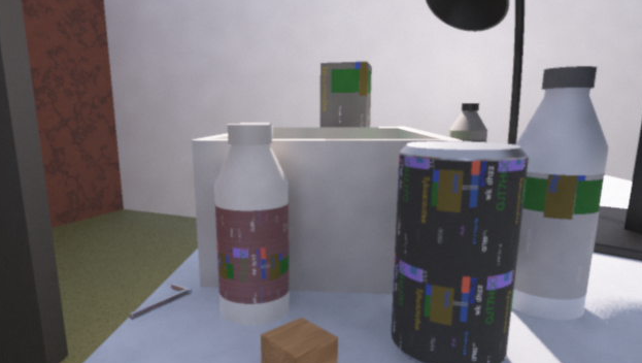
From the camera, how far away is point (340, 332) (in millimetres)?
270

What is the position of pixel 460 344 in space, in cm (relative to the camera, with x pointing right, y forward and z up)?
(7.3, 22.1, -8.6)

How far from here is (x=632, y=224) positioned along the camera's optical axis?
486 mm

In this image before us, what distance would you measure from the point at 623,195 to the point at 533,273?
585 millimetres

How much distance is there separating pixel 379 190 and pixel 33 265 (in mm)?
1661

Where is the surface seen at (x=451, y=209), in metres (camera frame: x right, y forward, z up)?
(0.064, 0.212, -0.014)

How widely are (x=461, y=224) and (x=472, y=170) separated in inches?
1.06

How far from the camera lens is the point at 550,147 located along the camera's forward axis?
281mm

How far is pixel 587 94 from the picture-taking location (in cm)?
28.7

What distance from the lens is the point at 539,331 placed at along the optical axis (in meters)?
0.277

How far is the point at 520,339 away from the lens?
266 mm

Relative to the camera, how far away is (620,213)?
1.860ft

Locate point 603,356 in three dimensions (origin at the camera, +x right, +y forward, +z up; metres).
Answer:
(0.164, 0.250, -0.103)

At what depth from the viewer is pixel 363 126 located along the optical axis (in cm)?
62.5

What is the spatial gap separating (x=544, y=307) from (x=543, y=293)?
0.035 feet

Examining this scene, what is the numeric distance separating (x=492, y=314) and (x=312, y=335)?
0.094m

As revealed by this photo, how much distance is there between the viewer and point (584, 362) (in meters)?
0.243
